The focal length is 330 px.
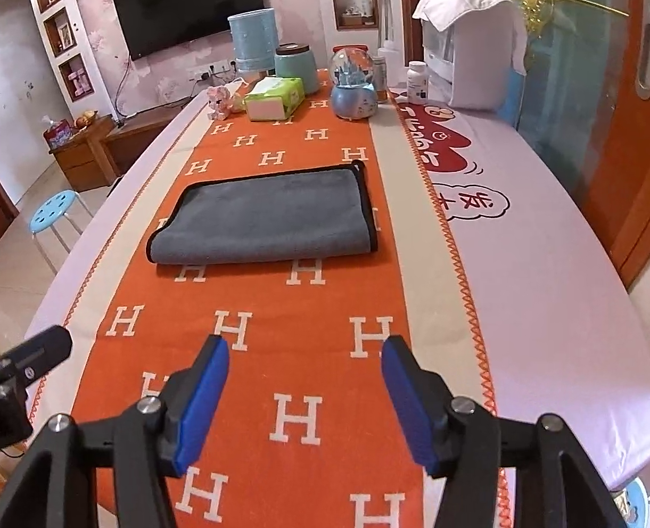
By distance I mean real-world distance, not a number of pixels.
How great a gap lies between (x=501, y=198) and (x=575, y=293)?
0.187 metres

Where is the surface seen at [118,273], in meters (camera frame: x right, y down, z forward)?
(-0.300, 0.016, 0.407)

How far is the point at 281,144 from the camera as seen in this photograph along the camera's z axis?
597 millimetres

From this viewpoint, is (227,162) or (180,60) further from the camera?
(180,60)

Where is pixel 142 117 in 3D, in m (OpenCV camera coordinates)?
(-1.416, -1.144, 2.077)

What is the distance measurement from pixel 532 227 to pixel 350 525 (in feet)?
1.385

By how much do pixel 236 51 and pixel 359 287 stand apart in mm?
811

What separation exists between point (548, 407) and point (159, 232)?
0.506m

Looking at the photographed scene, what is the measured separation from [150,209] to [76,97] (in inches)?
103.48

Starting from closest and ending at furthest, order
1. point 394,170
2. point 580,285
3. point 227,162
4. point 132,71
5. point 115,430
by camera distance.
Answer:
point 115,430
point 580,285
point 394,170
point 227,162
point 132,71

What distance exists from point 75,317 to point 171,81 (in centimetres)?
237.5

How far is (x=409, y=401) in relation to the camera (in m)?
0.088

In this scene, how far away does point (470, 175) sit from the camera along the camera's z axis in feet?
1.574

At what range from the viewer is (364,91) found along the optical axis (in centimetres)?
59.8

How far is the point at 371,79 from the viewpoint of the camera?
1.918 feet

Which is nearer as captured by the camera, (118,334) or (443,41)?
(118,334)

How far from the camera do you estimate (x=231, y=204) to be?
46.5cm

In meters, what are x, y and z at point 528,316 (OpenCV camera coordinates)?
(0.224, 0.058, 0.305)

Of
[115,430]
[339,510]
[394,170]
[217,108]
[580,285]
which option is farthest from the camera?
[217,108]

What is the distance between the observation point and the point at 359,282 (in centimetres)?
36.0

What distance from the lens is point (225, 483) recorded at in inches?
8.85

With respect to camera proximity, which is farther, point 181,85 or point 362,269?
point 181,85

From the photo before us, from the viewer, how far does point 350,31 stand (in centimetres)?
173.7
